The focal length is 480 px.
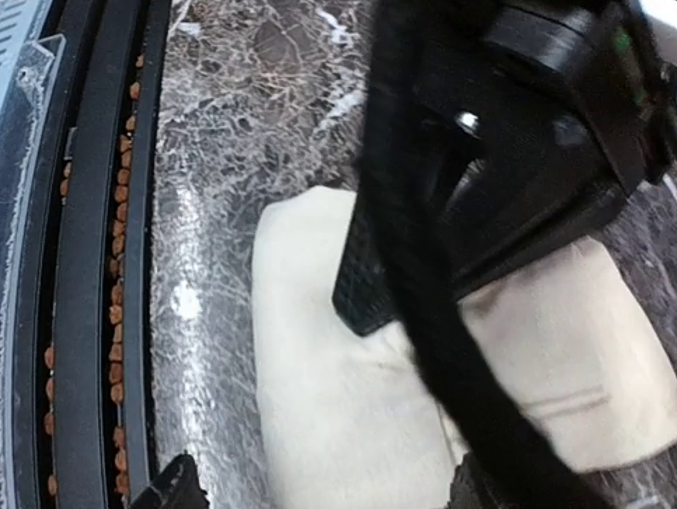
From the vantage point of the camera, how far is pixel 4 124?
0.620ft

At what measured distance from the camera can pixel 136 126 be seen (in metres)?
0.191

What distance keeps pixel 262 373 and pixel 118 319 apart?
6.7 centimetres

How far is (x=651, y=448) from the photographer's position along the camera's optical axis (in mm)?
124

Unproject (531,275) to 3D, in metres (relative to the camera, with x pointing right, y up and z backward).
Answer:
(0.064, -0.007, -0.151)

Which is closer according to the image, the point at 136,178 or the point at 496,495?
the point at 496,495

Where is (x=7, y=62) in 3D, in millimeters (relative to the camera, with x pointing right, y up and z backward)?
(-180, 106, -205)

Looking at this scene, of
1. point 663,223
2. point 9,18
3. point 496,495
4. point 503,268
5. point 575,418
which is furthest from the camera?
point 9,18

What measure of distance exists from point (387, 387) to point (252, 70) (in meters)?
0.147

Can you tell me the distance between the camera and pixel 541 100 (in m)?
0.084

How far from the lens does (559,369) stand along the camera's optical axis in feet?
0.476

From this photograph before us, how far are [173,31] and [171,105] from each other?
50 millimetres

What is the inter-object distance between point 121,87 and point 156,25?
0.042 m

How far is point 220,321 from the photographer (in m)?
0.162

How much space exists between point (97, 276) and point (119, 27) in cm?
13.9

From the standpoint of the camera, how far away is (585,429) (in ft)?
0.455

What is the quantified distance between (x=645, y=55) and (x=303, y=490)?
13.8cm

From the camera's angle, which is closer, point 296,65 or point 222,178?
point 222,178

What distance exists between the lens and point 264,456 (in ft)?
0.478

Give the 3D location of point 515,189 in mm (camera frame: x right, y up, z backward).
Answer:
(36, 13, -92)

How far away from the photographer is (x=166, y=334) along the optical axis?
0.160 metres

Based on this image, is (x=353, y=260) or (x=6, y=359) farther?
(x=6, y=359)

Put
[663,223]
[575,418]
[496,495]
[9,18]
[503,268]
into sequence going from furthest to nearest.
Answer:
[9,18] > [663,223] > [575,418] > [503,268] > [496,495]
